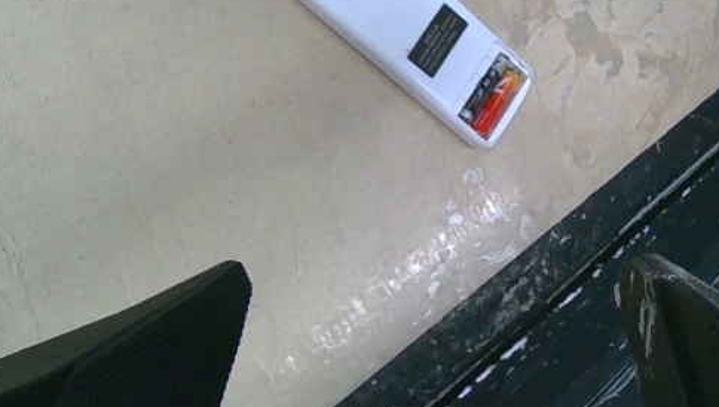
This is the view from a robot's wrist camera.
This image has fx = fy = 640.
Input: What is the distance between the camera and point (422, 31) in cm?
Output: Looking through the camera, point (422, 31) is about 31.2 centimetres away.
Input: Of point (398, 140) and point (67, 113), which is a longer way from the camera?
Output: Of point (398, 140) and point (67, 113), the one with the larger depth is point (398, 140).
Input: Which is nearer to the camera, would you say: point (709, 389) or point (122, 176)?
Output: In this photo, of point (709, 389) and point (122, 176), the one closer to the camera is point (709, 389).
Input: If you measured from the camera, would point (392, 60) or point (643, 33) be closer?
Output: Point (392, 60) and point (643, 33) differ in depth, and the closer of them is point (392, 60).
